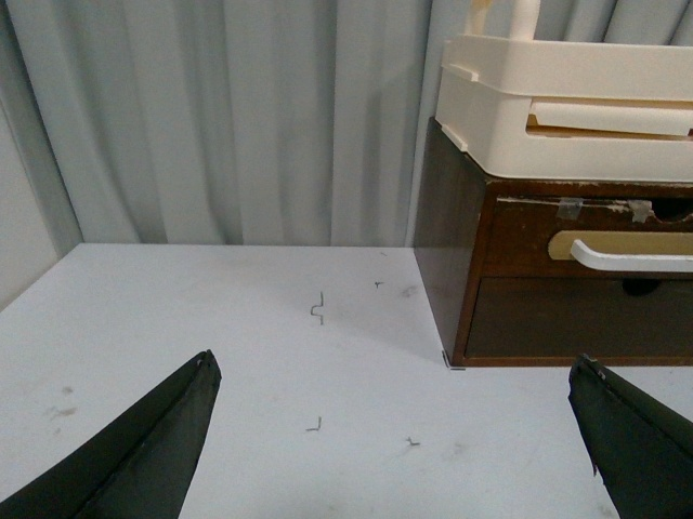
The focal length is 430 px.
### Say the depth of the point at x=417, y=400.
Approximately 42.1cm

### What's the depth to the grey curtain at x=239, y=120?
Approximately 57.6cm

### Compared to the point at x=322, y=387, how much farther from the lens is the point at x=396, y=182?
Approximately 19.7cm

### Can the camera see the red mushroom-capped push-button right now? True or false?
False

